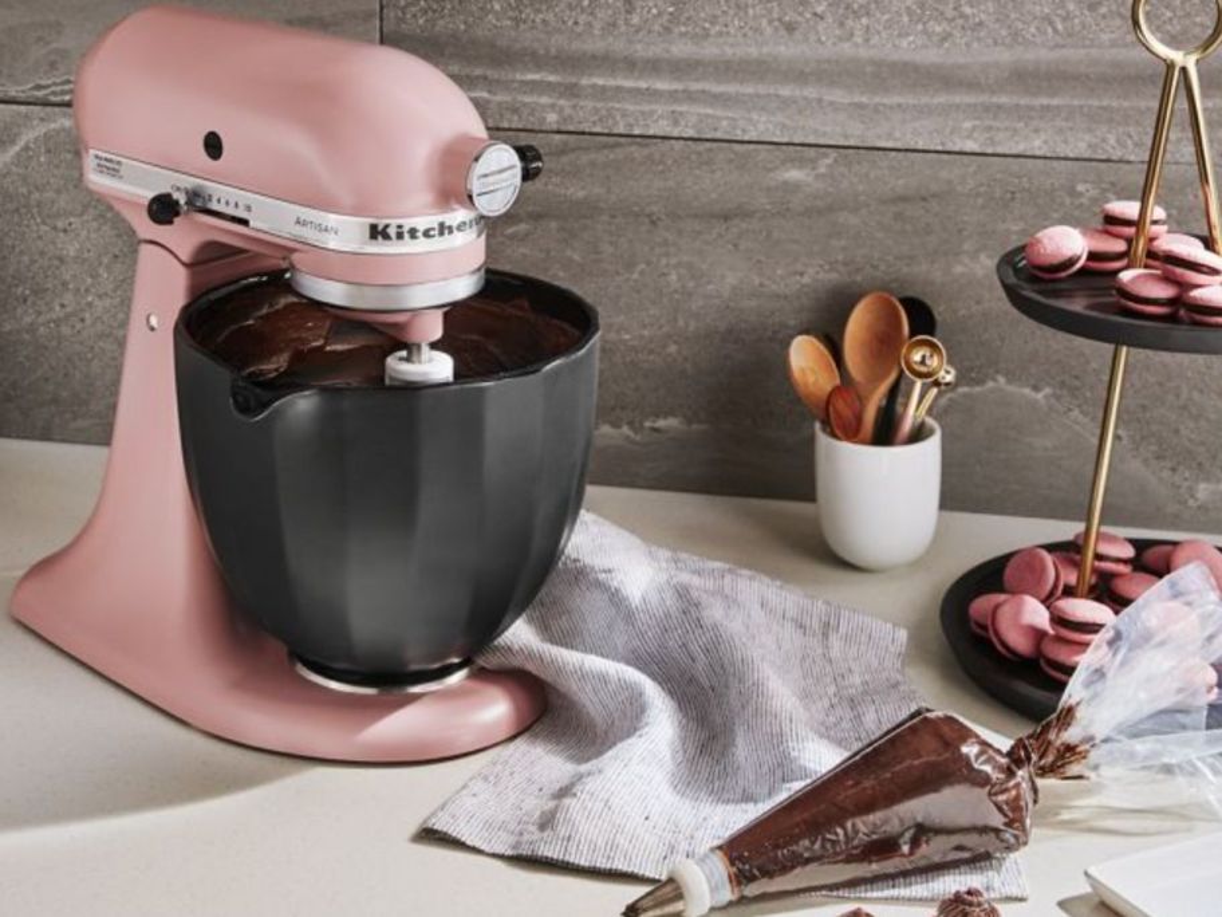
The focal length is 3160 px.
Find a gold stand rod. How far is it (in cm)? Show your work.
Pixel: (1103, 468)
Edges: (1081, 597), (1122, 345)
Apparent size = √((1122 − 1081)² + (597 − 345)²) = 255 px
True size ≈ 14.1 cm
Distance from the camera = focal length × true size / apparent size = 3160 × 14.1 / 255 = 174.7 cm
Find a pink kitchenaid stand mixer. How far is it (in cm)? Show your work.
Pixel: (350, 248)
Edges: (237, 742), (286, 28)
Apparent size = √((286 − 237)² + (742 − 28)²) = 716 px
True size ≈ 37.2 cm
Distance from the camera = focal length × true size / apparent size = 3160 × 37.2 / 716 = 164.2 cm
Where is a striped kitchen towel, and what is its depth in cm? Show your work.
Pixel: (681, 712)
Edges: (429, 819), (917, 701)
Apparent size = √((917 − 429)² + (819 − 701)²) = 502 px
True size ≈ 26.8 cm
Distance from the camera = focal length × true size / apparent size = 3160 × 26.8 / 502 = 168.7 cm
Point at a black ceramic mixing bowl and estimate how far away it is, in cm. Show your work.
Pixel: (387, 496)
Edges: (202, 520), (584, 468)
Apparent size = √((584 − 202)² + (520 − 468)²) = 386 px
True size ≈ 19.6 cm
Distance from the camera = focal length × true size / apparent size = 3160 × 19.6 / 386 = 160.5 cm
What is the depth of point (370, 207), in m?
1.556
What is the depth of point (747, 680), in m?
1.688
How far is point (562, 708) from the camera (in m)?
1.706
